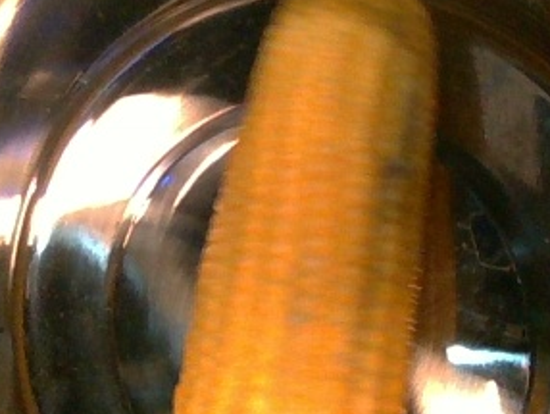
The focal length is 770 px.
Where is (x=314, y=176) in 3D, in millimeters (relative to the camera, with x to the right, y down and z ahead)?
(8, -7, 162)

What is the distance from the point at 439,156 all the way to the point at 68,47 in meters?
0.104

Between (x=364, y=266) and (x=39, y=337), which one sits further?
(x=39, y=337)

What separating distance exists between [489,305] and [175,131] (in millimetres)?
103

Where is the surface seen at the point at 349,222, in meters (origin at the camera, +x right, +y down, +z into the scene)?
(0.015, 0.003, 0.161)

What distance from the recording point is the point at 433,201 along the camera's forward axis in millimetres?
201

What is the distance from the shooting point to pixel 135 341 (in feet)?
0.794

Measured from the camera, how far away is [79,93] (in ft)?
0.728

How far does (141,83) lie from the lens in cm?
22.5

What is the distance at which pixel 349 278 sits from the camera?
6.31 inches

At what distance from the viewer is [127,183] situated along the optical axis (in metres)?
0.236

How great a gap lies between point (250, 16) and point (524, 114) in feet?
0.247

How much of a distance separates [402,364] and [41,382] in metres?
0.121

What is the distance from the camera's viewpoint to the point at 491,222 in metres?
0.196

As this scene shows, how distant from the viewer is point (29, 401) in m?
0.230

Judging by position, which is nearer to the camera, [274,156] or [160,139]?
[274,156]

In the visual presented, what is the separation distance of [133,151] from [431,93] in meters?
0.099

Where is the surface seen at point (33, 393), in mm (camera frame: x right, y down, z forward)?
(-73, 56, 231)

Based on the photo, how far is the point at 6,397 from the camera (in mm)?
101

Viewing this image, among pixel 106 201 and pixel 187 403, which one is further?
pixel 106 201

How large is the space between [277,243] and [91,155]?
3.64 inches
